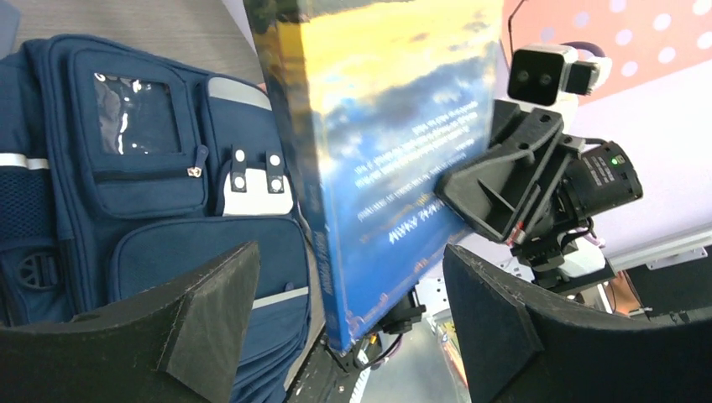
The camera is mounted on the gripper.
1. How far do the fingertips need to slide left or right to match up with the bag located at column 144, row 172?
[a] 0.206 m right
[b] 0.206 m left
[b]
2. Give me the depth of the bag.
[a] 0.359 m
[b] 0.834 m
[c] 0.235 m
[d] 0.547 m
[a]
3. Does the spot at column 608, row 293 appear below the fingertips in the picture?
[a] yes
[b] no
[a]
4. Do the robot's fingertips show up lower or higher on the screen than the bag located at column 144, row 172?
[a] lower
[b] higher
[a]
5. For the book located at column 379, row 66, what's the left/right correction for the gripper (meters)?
0.013 m right.
